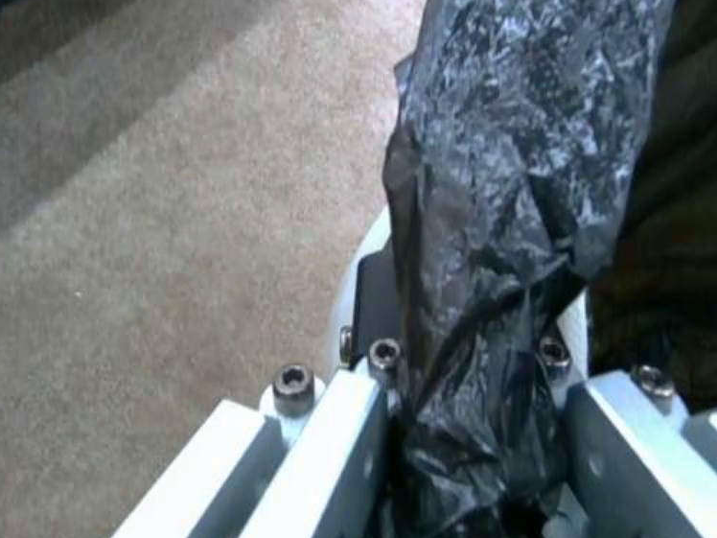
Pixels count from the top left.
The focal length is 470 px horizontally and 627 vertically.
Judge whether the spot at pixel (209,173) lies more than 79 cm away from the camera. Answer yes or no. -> No.
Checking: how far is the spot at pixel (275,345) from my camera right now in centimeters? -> 51.2 cm.
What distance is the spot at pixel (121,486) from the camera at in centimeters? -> 42.0 cm.
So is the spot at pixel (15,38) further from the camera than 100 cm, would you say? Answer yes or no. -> No.
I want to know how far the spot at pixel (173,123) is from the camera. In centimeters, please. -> 60.0 cm.
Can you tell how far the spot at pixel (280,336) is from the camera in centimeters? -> 51.8 cm.
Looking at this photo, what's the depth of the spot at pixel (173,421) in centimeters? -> 45.3 cm.
